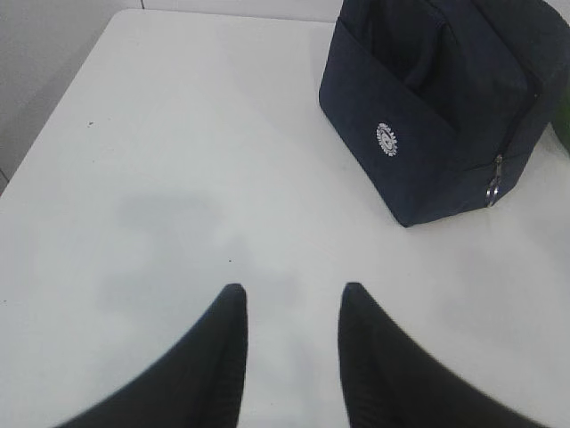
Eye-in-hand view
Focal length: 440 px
The spot at pixel (330,180) is at a depth of 400 mm.
In the depth comparison of the spot at pixel (288,259) and the spot at pixel (545,152), the closer one is the spot at pixel (288,259).
Going straight from the spot at pixel (545,152) to the spot at pixel (549,341) covers 220 mm.
